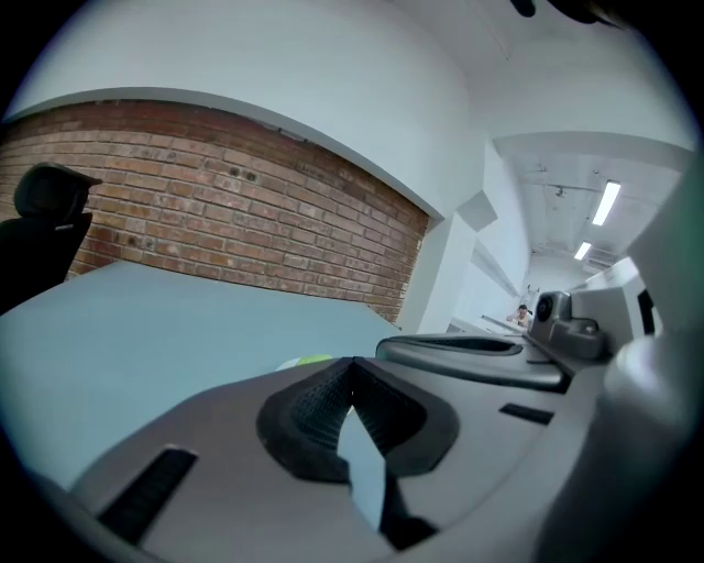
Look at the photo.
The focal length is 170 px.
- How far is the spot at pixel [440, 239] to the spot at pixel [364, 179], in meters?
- 0.592 meters.
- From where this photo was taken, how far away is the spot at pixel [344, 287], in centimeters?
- 86.9 centimeters.
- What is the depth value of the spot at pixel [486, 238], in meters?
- 1.268 meters.
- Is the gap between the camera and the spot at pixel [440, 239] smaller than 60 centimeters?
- No.
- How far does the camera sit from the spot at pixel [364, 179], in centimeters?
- 76.8 centimeters.
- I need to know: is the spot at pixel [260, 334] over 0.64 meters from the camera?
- No.
